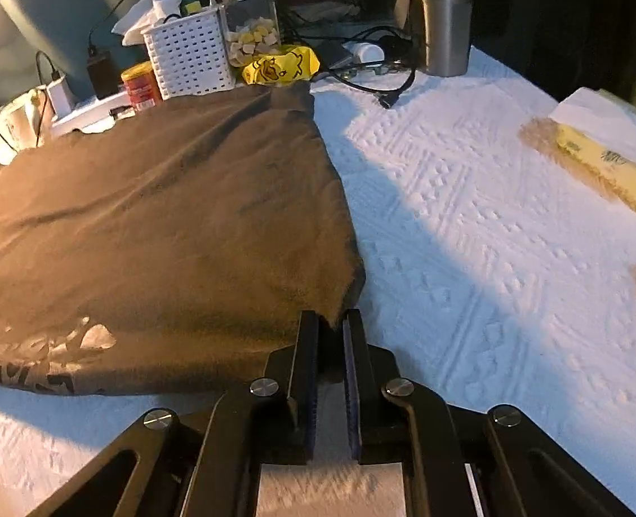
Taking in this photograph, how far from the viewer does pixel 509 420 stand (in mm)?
64

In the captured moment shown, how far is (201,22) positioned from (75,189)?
0.781 ft

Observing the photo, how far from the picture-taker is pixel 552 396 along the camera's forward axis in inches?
4.99

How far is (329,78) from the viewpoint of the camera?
1.272ft

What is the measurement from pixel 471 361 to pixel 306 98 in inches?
11.03

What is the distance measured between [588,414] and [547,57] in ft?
2.27

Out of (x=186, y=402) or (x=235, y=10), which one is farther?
(x=235, y=10)

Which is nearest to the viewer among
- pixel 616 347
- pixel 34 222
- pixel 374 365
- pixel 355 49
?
pixel 374 365

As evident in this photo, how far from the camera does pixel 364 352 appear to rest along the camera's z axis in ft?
0.32

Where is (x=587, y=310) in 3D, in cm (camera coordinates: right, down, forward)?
(14.9, 3.3, 15.0)

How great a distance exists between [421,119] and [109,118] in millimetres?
435

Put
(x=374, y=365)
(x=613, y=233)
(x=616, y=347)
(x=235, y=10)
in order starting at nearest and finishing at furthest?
(x=374, y=365) < (x=616, y=347) < (x=613, y=233) < (x=235, y=10)

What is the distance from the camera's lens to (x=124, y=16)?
344mm

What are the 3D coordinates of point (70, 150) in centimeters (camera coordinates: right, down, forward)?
(-32.0, -13.0, 34.9)

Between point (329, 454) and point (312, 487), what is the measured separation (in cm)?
1.7

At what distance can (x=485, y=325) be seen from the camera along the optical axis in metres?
0.16

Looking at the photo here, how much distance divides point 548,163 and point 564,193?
0.04m

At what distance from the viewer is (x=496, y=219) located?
20.5 centimetres

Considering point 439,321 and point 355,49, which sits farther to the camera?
point 355,49

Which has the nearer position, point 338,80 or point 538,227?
point 538,227

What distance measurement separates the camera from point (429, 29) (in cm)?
33.0

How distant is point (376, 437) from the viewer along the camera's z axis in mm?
68

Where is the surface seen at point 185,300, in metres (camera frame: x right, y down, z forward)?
(-0.071, 0.023, 0.176)
